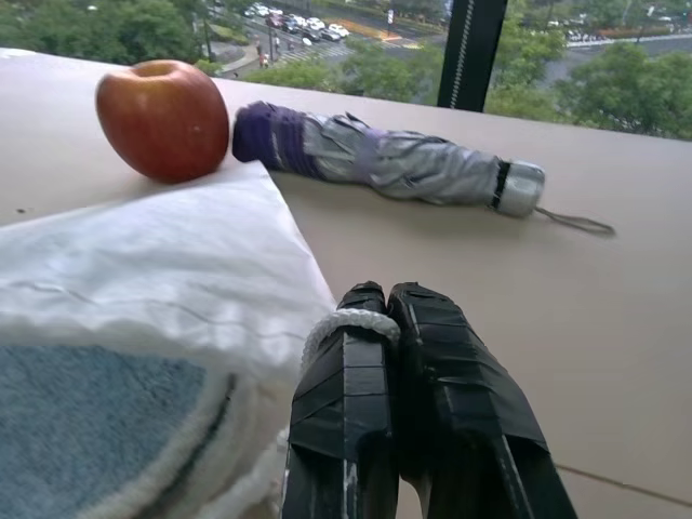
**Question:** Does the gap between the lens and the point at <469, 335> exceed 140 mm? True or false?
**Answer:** False.

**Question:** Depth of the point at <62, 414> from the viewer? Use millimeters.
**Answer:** Looks like 141 mm.

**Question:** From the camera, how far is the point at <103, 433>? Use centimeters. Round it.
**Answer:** Its depth is about 14 cm.

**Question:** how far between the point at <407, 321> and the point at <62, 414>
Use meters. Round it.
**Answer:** My estimate is 0.13 m.

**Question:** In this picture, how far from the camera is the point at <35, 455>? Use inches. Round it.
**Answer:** 5 in, roughly.

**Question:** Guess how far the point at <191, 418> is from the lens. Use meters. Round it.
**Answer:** That's 0.14 m.

